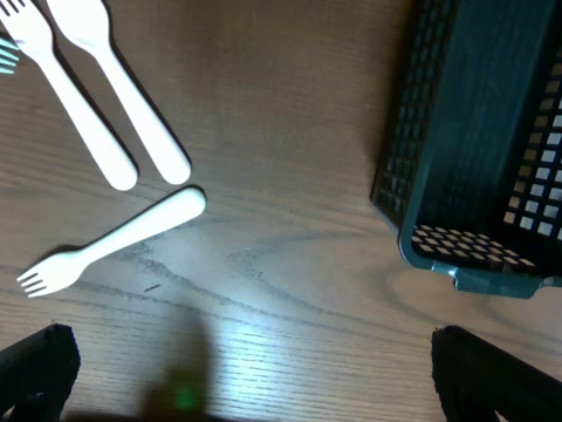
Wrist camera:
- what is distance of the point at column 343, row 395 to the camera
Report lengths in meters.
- 0.348 meters.
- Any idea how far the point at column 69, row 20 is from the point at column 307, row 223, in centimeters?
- 22.2 centimeters.
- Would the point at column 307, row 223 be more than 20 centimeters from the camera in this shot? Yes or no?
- Yes.
